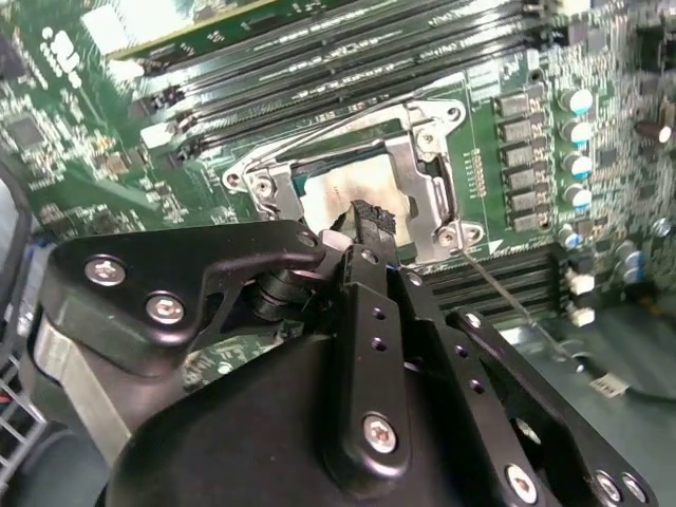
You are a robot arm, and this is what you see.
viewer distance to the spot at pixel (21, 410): 22.6 centimetres
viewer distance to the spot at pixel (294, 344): 8.2 centimetres
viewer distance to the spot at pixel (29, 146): 17.4 centimetres
